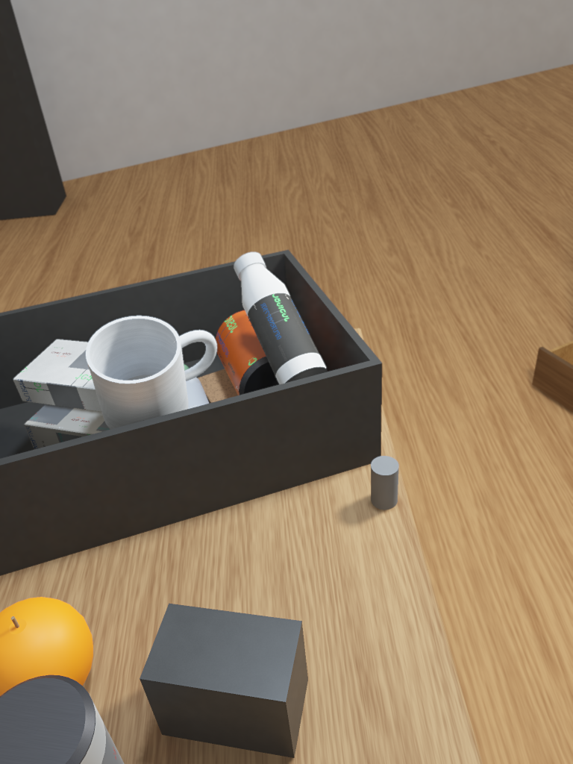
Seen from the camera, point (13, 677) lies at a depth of forty-three centimetres.
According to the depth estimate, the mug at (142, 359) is sixty-one centimetres from the camera.
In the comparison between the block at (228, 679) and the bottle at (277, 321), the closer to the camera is the block.
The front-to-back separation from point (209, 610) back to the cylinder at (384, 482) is fourteen centimetres.
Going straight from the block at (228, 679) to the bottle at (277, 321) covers thirty-one centimetres.
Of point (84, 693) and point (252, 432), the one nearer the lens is point (84, 693).
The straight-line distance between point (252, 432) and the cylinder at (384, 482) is thirteen centimetres.
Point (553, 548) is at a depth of one hundred twenty-nine centimetres.
